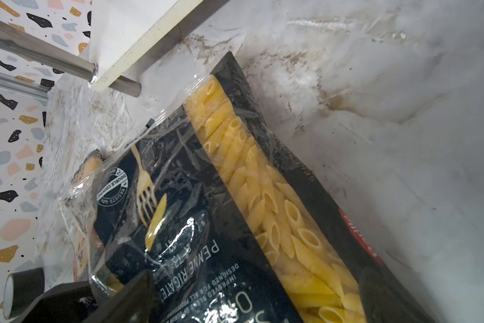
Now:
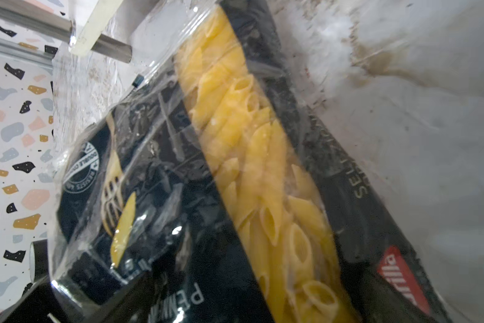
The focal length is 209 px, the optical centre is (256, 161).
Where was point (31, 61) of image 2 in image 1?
[25, 93]
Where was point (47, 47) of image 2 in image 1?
[43, 81]
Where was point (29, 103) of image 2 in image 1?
[19, 132]
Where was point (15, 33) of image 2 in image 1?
[14, 68]
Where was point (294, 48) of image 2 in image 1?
[280, 91]
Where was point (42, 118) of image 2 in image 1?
[30, 147]
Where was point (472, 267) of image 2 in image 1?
[398, 227]
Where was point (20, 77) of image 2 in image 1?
[12, 107]
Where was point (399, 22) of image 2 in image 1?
[345, 78]
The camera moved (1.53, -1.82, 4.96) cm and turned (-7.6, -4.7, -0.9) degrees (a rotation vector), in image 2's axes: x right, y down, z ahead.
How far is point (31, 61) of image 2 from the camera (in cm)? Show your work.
In image 1: (25, 93)
Lens distortion: small, but non-square pixels can throw off triangulation
Estimated depth ≈ 65.0 cm
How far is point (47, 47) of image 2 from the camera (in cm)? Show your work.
In image 1: (43, 81)
Lens distortion: small, but non-square pixels can throw off triangulation
Estimated depth ≈ 64.4 cm
